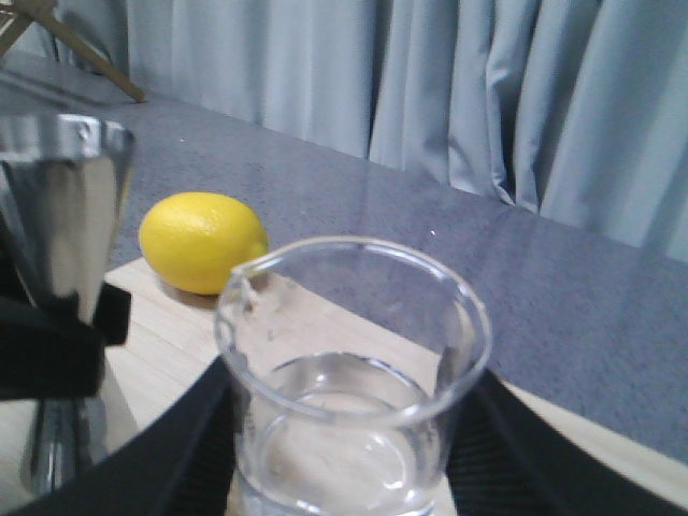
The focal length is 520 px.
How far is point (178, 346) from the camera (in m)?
0.304
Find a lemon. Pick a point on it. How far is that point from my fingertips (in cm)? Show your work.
Where the fingertips would meet: pixel (351, 389), depth ≈ 11.7 cm
Lemon: pixel (197, 233), depth ≈ 31.6 cm
Forward = object depth - fingertip depth = 31.6 - 11.7 = 19.9 cm
Right of the fingertips ≈ -9.1 cm
Down from the fingertips ≈ -3.9 cm
Straight-line distance = √(forward² + right² + down²) = √(19.9² + (-9.1)² + (-3.9)²) = 22.2 cm
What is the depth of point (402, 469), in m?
0.097
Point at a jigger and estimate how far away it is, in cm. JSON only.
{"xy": [66, 163], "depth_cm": 13.4}
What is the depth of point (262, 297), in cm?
11.5
